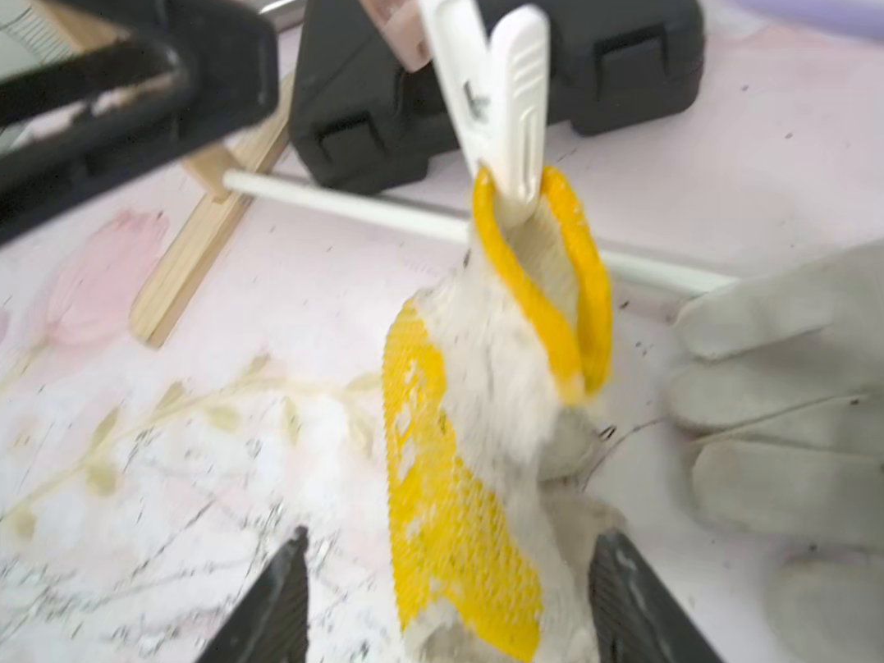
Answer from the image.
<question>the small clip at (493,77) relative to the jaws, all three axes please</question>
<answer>1.0 cm to the right, 6.6 cm up, 6.3 cm forward</answer>
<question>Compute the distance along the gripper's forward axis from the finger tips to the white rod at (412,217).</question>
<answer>21.9 cm</answer>
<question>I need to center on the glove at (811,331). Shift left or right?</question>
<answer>right</answer>
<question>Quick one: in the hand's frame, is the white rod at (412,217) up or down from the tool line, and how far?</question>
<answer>3.2 cm down</answer>
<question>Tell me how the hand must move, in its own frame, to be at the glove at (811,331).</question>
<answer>14.5 cm to the right, 3.7 cm down, 12.3 cm forward</answer>
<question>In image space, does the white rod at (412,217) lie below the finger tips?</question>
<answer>no</answer>
